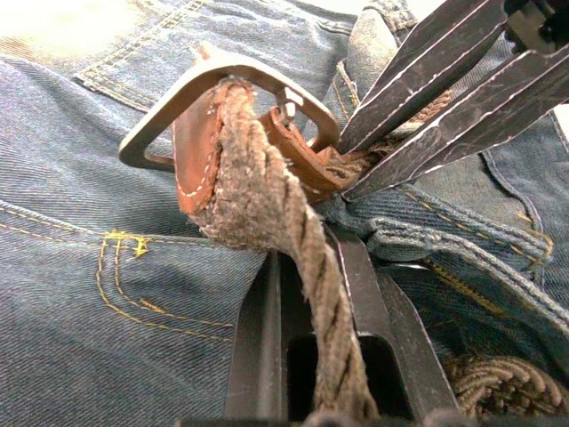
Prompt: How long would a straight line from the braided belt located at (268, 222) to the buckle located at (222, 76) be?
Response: 2.9 cm

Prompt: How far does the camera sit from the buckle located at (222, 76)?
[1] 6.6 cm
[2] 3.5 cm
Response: 1

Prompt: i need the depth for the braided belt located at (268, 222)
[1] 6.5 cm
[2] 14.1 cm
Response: 1

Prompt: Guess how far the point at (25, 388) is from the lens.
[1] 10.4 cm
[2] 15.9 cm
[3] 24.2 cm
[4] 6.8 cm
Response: 1

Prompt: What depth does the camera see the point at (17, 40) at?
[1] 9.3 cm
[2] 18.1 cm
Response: 2

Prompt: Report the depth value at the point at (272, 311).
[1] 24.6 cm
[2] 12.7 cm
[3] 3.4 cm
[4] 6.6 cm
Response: 4

